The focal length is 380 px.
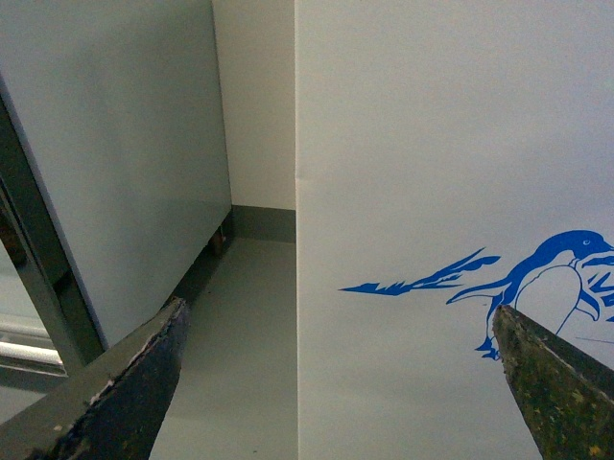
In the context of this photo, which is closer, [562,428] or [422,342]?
[562,428]

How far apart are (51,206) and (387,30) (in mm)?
429

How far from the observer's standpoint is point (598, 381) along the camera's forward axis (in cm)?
7.1

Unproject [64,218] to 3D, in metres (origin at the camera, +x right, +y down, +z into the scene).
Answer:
(-0.301, -0.022, 0.472)

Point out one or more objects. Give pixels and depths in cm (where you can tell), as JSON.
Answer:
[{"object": "cream wall", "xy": [254, 96]}, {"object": "white penguin-decal chest freezer", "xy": [433, 143], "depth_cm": 24.0}, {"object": "grey floor", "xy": [239, 365]}]

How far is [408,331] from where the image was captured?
0.333 metres

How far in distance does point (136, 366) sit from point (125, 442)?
0.56 inches

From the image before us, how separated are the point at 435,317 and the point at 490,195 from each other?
0.388 ft

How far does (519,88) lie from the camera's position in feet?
0.710

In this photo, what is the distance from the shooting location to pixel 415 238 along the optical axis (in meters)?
0.281

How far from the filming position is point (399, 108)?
232 millimetres

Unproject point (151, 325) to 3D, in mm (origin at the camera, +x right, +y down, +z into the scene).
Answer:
(-35, 20, 85)

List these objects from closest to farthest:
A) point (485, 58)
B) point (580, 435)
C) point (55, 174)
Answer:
point (580, 435)
point (485, 58)
point (55, 174)

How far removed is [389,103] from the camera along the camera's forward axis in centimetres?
23.1

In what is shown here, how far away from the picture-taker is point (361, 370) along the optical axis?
0.365m

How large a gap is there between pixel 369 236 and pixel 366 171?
5.3cm

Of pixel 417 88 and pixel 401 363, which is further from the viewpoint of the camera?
pixel 401 363

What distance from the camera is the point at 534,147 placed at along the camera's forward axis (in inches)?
9.15
